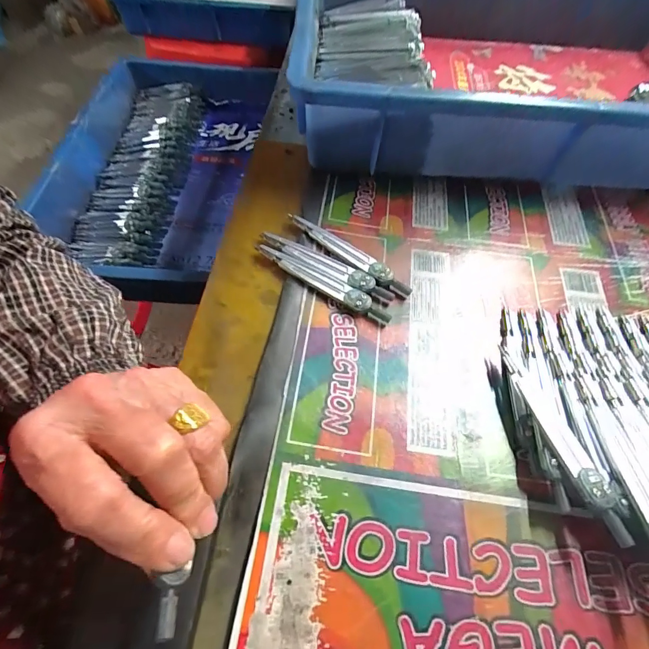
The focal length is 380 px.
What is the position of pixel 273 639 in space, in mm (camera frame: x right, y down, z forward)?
(-23, 141, 168)

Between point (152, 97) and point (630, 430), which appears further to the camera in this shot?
point (152, 97)

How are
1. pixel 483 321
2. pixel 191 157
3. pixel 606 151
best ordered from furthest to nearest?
pixel 191 157 > pixel 606 151 > pixel 483 321

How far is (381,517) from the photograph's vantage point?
0.196m

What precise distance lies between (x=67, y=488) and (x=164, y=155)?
1.709 ft

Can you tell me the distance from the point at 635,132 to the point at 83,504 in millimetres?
394

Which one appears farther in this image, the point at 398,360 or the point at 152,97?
the point at 152,97

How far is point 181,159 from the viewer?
555mm

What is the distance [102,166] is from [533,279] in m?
0.592

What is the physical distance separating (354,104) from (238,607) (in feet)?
1.002

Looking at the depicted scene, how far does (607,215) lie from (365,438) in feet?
0.924

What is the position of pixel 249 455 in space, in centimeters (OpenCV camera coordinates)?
(-4.1, 7.2, 20.7)

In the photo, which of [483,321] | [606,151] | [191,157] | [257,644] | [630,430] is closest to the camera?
[257,644]

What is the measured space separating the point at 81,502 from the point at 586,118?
361 mm

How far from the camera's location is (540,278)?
0.928 ft

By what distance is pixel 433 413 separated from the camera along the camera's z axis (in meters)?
0.226

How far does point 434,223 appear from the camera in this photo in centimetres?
30.9

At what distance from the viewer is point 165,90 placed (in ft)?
2.002

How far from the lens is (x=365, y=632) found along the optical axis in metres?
0.173

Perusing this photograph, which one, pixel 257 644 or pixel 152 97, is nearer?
pixel 257 644

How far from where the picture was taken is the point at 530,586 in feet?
0.605

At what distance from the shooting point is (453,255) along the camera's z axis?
0.962ft

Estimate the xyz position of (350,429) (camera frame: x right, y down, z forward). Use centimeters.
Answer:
(1.5, 6.1, 21.9)
